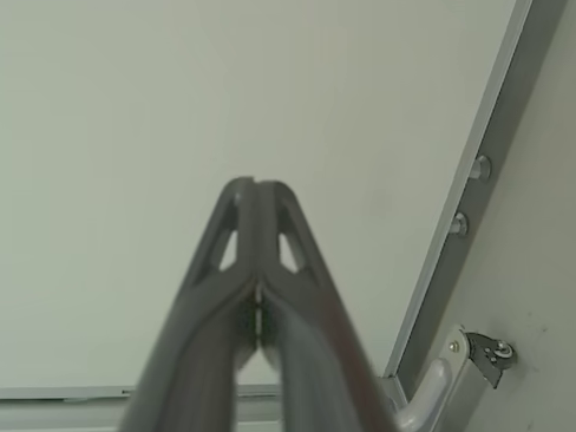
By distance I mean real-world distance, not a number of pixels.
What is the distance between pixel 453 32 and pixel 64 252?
56.1 centimetres

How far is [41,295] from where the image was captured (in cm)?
78.5

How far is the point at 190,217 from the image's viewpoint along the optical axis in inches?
29.94

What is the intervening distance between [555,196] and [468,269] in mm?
221

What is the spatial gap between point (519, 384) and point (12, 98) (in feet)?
2.380

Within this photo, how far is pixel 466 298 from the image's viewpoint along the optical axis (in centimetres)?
92.4

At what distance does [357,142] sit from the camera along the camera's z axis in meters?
0.742

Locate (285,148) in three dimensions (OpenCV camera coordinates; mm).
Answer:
(-3, -86, 726)

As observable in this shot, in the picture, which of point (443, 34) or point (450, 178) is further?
point (450, 178)

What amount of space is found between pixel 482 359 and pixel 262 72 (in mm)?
466

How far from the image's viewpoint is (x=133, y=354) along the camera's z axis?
88.3 centimetres

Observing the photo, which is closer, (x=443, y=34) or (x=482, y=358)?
(x=443, y=34)

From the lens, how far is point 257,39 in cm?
63.6

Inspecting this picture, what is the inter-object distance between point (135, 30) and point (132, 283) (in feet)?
1.193

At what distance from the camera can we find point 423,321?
3.444ft

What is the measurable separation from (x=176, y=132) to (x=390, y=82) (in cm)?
26.6

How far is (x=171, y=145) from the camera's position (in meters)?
0.693

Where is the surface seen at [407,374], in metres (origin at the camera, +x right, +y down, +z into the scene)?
(0.203, 0.268, 1.049)

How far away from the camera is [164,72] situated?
639 millimetres

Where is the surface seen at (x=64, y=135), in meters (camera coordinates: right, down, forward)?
(-0.262, -0.094, 0.656)
